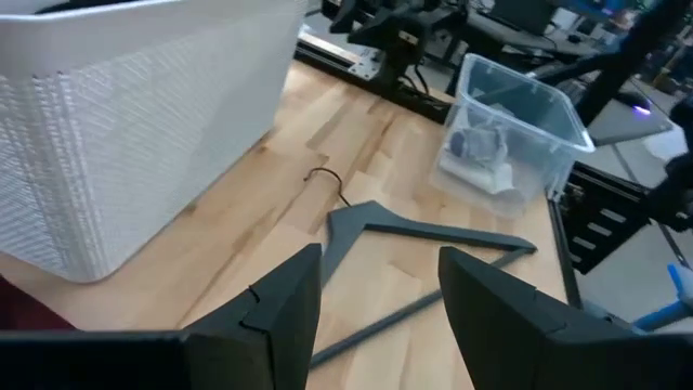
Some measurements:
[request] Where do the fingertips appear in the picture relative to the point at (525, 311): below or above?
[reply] above
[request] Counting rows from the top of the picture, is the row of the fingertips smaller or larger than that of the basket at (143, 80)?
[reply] larger
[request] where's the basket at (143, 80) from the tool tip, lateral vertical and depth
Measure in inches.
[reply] 5.5 in to the left, 2.0 in up, 5.3 in forward
